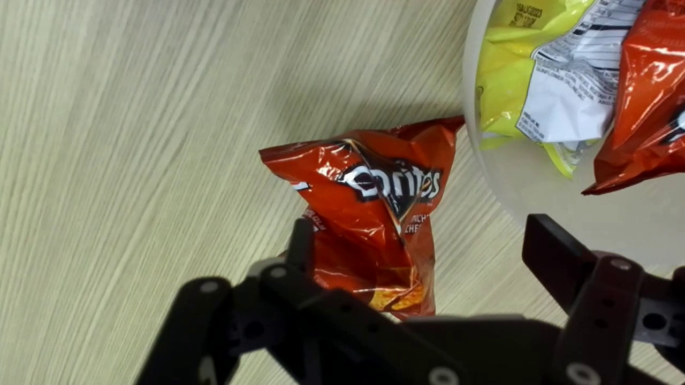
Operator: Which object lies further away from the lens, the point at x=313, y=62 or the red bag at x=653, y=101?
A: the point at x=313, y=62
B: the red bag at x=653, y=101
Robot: A
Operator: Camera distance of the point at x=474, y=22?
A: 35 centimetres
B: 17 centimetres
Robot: B
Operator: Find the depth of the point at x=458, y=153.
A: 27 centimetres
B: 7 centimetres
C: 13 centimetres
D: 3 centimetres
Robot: A
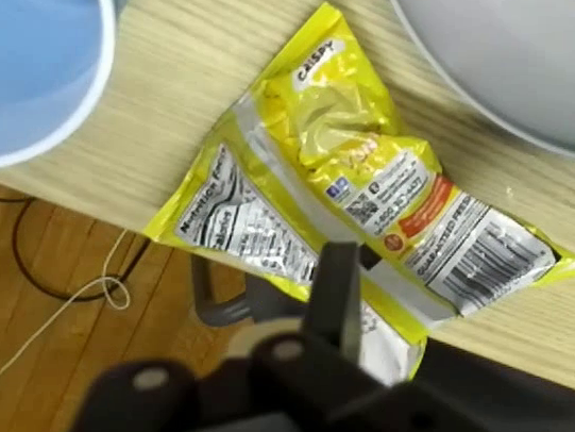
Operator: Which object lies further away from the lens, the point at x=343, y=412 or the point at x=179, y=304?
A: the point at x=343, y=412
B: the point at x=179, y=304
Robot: B
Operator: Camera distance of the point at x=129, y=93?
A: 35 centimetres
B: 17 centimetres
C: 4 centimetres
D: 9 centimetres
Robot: A
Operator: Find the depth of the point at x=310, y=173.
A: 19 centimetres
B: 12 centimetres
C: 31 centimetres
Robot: C
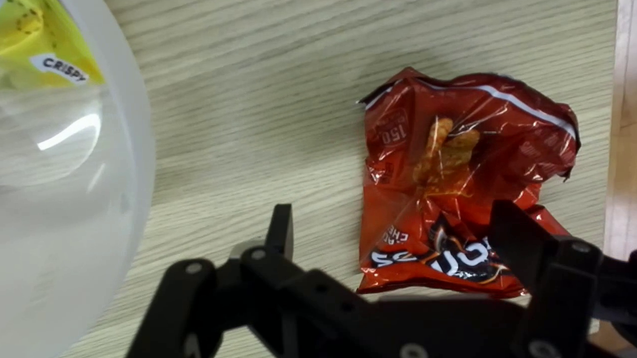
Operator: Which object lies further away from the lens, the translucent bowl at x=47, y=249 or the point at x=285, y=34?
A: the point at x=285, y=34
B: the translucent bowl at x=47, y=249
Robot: B
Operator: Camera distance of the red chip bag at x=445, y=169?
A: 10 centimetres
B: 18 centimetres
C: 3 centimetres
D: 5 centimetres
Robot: B
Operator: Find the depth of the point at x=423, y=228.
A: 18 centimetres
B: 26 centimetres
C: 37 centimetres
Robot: A
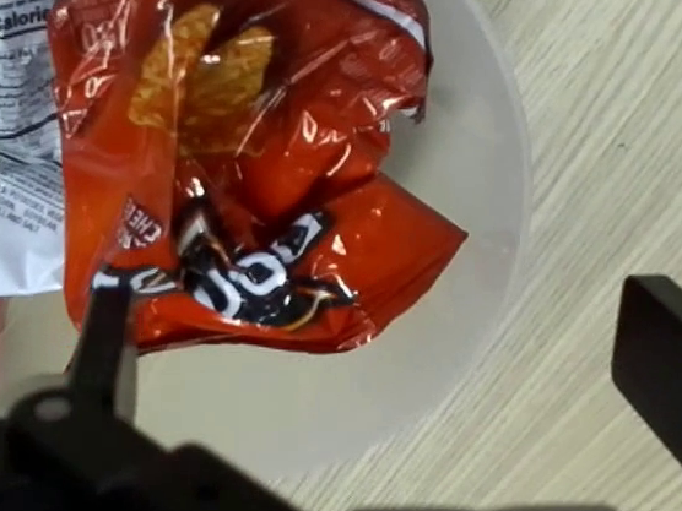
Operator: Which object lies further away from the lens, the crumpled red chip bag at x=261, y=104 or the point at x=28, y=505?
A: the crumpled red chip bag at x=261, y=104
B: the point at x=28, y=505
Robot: A
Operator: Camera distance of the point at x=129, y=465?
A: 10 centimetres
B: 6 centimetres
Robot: A
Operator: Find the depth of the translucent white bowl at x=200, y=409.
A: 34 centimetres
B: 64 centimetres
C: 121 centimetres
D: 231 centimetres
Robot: A
